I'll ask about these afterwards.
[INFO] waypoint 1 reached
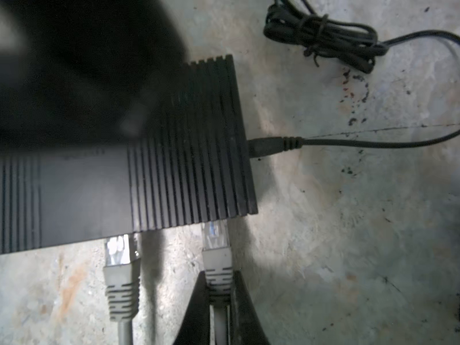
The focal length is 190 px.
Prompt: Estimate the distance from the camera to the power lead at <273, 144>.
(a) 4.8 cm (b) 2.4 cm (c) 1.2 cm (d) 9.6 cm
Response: (d) 9.6 cm

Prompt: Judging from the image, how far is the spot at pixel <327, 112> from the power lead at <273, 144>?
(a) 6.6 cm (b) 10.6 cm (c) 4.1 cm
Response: (c) 4.1 cm

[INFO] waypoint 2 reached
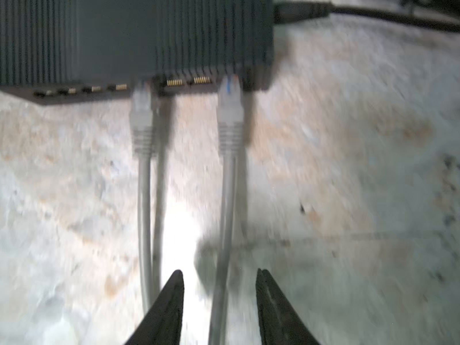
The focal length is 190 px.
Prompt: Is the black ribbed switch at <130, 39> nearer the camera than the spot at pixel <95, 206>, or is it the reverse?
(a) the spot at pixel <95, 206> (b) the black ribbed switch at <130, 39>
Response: (b) the black ribbed switch at <130, 39>

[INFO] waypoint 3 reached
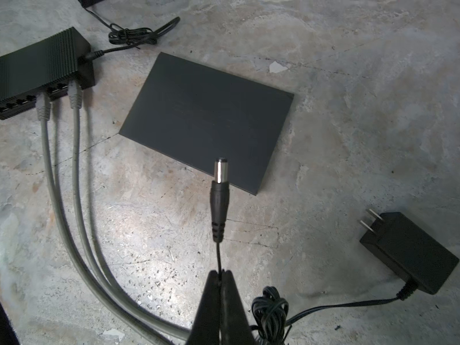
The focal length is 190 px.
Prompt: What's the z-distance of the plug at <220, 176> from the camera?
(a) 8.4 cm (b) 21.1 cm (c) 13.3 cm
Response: (a) 8.4 cm

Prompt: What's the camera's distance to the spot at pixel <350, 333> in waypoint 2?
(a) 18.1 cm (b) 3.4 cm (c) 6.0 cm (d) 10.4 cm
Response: (d) 10.4 cm

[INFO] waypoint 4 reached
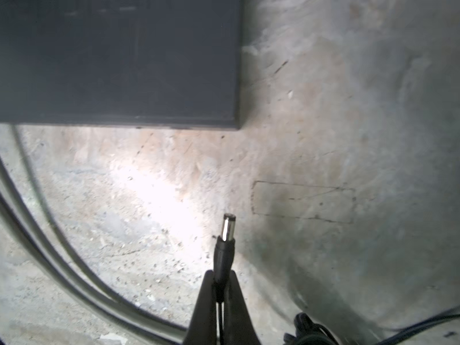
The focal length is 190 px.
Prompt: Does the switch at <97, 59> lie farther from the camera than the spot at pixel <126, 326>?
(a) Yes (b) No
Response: (b) No

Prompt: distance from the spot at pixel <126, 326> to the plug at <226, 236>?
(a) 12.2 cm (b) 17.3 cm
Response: (a) 12.2 cm

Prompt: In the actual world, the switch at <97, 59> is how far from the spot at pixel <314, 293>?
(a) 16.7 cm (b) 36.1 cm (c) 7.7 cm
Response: (a) 16.7 cm

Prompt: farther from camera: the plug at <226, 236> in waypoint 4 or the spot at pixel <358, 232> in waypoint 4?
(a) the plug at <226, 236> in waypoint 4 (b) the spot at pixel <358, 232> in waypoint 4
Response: (b) the spot at pixel <358, 232> in waypoint 4

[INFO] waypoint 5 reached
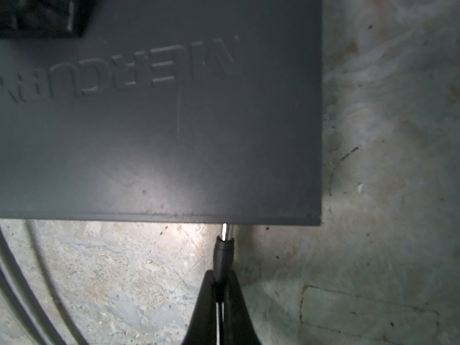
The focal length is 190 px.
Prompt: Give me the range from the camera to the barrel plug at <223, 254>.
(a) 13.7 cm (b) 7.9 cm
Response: (b) 7.9 cm

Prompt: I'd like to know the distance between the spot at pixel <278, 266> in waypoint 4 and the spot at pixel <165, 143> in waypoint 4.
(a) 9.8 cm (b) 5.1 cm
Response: (a) 9.8 cm

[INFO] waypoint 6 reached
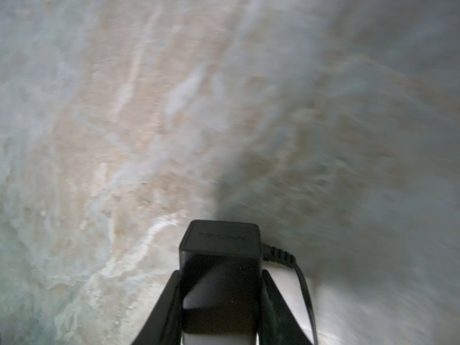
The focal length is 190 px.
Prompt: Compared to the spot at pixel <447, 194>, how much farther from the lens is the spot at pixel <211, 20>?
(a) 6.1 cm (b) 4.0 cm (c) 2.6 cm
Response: (c) 2.6 cm

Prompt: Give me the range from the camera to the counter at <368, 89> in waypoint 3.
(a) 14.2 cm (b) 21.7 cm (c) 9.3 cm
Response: (b) 21.7 cm

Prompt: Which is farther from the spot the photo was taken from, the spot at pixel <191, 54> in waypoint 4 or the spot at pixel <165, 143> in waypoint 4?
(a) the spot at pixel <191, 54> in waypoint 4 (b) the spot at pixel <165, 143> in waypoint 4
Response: (b) the spot at pixel <165, 143> in waypoint 4

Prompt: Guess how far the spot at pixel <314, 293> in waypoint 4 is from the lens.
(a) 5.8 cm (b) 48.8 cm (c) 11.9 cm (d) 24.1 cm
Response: (c) 11.9 cm

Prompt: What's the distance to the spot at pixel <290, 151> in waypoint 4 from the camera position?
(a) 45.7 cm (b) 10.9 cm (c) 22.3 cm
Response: (b) 10.9 cm

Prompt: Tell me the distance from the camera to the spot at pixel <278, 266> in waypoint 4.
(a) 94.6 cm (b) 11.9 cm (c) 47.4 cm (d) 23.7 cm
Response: (b) 11.9 cm

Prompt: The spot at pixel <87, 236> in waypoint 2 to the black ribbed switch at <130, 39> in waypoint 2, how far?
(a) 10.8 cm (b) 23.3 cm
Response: (a) 10.8 cm

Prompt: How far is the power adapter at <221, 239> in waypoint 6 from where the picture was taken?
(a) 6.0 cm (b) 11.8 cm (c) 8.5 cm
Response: (c) 8.5 cm

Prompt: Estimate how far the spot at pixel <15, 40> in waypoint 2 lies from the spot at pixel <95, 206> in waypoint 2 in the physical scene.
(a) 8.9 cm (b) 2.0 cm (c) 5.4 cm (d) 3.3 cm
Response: (a) 8.9 cm

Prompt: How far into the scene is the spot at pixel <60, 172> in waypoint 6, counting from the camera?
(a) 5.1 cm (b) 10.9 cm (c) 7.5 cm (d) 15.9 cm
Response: (d) 15.9 cm

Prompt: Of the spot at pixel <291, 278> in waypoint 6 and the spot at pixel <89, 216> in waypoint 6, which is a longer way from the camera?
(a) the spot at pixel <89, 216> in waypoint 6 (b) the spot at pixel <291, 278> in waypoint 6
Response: (a) the spot at pixel <89, 216> in waypoint 6

